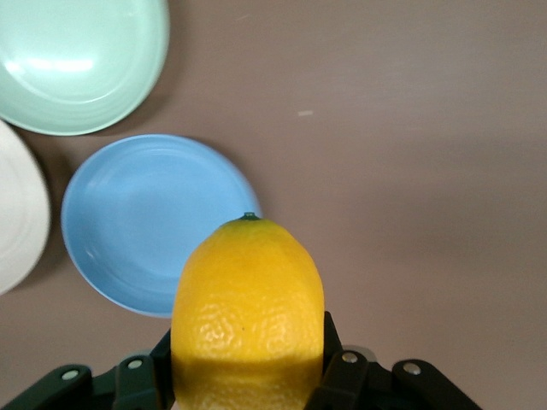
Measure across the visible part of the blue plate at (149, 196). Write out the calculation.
True size ≈ 18.5 cm
Edges: (89, 282), (207, 147)
Apparent size = √((207 − 89)² + (282 − 147)²) = 179 px
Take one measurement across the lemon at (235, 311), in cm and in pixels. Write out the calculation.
True size ≈ 5.4 cm
Edges: (173, 311), (323, 311)
Apparent size = 323 − 173 = 150 px
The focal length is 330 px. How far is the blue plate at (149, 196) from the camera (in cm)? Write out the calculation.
Depth = focal length × true size / apparent size = 330 × 18.5 / 179 = 34.1 cm
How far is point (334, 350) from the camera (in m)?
0.120
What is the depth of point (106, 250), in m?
0.344
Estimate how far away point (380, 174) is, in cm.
34.7
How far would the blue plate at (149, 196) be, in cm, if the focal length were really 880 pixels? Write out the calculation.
Depth = focal length × true size / apparent size = 880 × 18.5 / 179 = 90.9 cm
